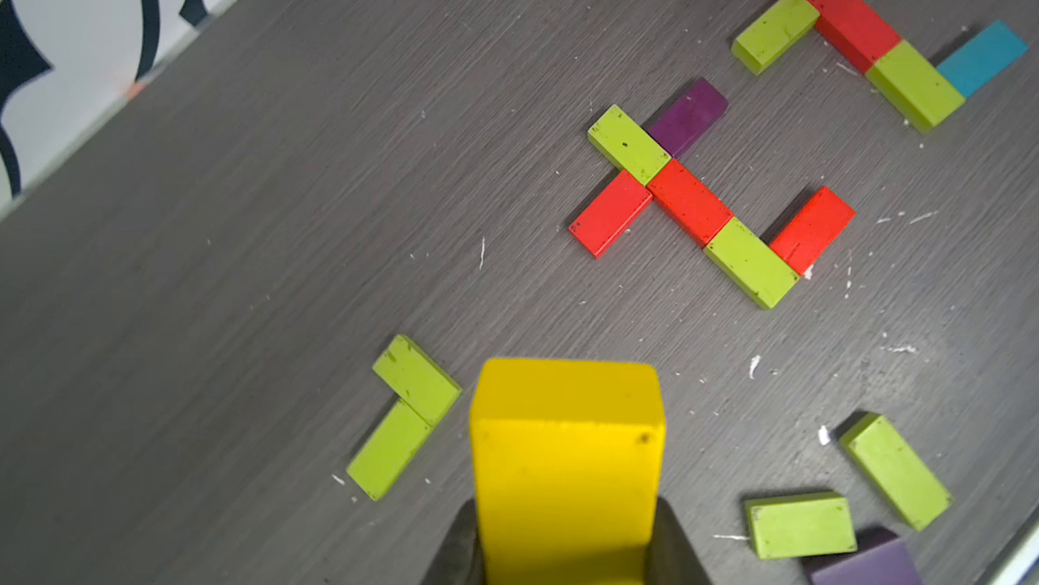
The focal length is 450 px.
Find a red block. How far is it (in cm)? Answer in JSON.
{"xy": [681, 195], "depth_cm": 32.7}
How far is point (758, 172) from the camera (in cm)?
34.1
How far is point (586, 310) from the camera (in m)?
0.337
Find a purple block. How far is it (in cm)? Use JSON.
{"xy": [866, 579], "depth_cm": 27.6}
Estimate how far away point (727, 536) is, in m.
0.300
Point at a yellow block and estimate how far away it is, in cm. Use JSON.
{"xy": [565, 420], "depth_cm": 6.7}
